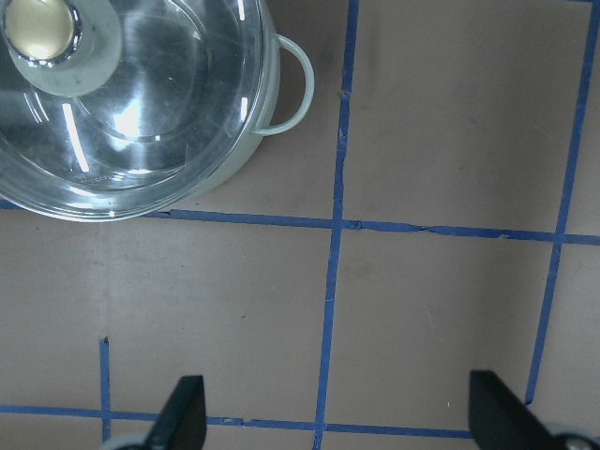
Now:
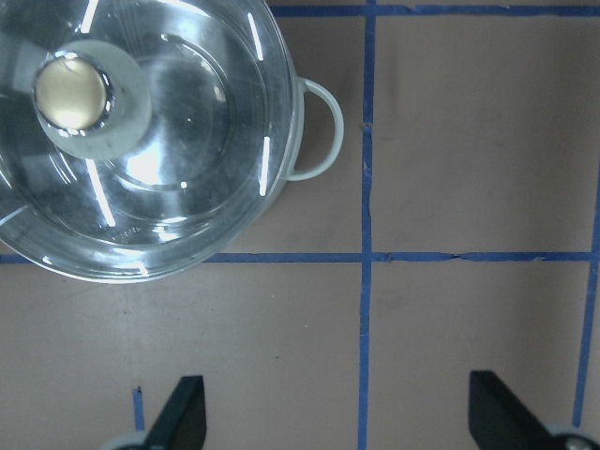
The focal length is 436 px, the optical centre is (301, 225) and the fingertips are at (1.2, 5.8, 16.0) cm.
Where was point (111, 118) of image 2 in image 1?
[78, 52]
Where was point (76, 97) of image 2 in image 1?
[45, 28]
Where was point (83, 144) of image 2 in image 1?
[52, 78]
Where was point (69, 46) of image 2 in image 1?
out of view
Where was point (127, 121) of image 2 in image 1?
[96, 59]
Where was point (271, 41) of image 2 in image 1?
out of view
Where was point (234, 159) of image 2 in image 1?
[209, 114]
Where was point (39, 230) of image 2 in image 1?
[8, 165]
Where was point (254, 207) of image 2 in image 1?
[220, 156]
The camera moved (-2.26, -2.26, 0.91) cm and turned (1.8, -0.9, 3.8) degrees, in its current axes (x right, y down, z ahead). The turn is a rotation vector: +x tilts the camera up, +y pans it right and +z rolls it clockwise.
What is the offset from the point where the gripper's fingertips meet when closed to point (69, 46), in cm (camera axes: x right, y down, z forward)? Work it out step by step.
In image 1: out of view, so can't triangulate
Estimated depth ≈ 24.9 cm
Right of the camera = (x − centre x) × depth / focal length = (69 − 301) × 24.9 / 436 = -13.2 cm
Down from the camera = (y − centre y) × depth / focal length = (46 − 225) × 24.9 / 436 = -10.2 cm
Offset = (right, down, depth) − fingertips = (-13.2, -10.2, 24.9) − (1.2, 5.8, 16.0) = (-14.4, -16.0, 8.9) cm
Between the fingers? no
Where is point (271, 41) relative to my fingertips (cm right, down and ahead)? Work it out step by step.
In image 1: out of view, so can't triangulate
Estimated depth ≈ 29.4 cm
Right of the camera = (x − centre x) × depth / focal length = (271 − 301) × 29.4 / 436 = -2.0 cm
Down from the camera = (y − centre y) × depth / focal length = (41 − 225) × 29.4 / 436 = -12.4 cm
Offset = (right, down, depth) − fingertips = (-2.0, -12.4, 29.4) − (1.2, 5.8, 16.0) = (-3.2, -18.2, 13.4) cm
Between the fingers? no
